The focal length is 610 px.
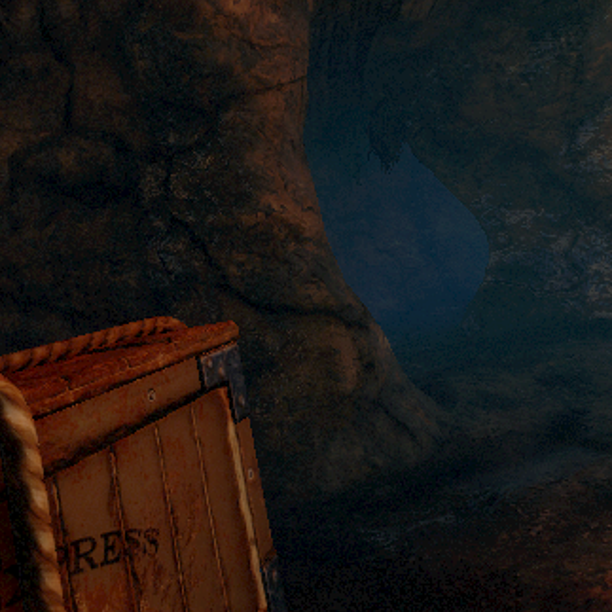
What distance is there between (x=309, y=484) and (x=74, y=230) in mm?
2944

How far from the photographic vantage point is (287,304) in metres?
5.37

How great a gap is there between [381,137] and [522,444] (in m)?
7.16

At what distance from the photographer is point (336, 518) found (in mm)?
4836

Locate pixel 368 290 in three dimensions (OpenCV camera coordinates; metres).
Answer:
(1.55, -0.51, 16.21)

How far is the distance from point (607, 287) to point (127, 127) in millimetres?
7179

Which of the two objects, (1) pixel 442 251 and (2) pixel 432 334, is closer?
(2) pixel 432 334

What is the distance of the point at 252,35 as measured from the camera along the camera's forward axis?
5099mm

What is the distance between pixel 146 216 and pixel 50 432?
4.78 metres

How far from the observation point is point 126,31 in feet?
16.3

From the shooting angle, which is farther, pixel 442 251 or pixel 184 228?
pixel 442 251

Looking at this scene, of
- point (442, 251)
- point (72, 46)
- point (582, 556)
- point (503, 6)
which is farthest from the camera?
point (442, 251)

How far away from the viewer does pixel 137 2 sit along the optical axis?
4.89m

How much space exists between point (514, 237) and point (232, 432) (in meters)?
9.88

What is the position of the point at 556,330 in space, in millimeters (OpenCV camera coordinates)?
(3705, 261, 9846)

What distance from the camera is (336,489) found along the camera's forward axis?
5.16 m

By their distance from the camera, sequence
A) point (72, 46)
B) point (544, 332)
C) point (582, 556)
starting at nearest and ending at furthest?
1. point (582, 556)
2. point (72, 46)
3. point (544, 332)

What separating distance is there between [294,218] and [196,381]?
3.89 m

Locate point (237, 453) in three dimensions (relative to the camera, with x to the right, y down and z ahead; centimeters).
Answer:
(-19, 38, 173)

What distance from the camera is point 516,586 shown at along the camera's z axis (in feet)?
11.8

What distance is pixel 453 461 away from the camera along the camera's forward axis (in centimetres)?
558

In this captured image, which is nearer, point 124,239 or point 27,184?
point 27,184

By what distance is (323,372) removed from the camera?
5.31 metres
